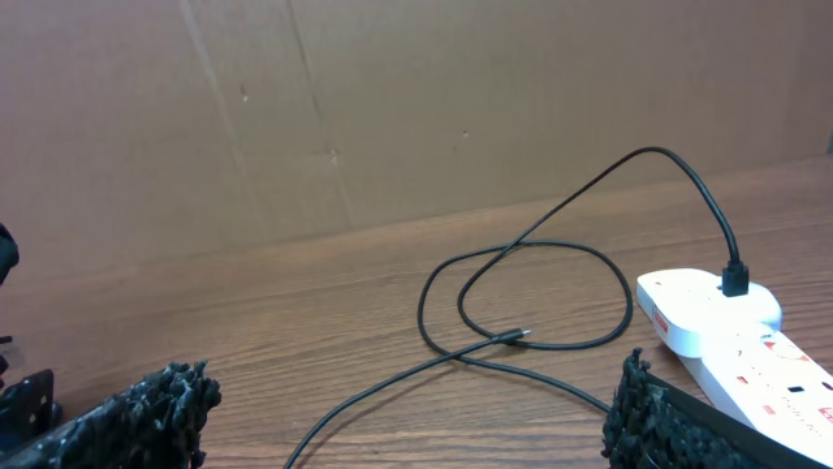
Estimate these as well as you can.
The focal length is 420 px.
### How far across, left or right, is the black plug at pixel [736, 272] from the jaws?
1: right: 21 centimeters 2: left: 21 centimeters
1: right: 21 centimeters

### 10 centimeters forward along the gripper axis — would that still leave it short of the black plug at pixel [736, 272]?
1: Yes 2: No
1: Yes

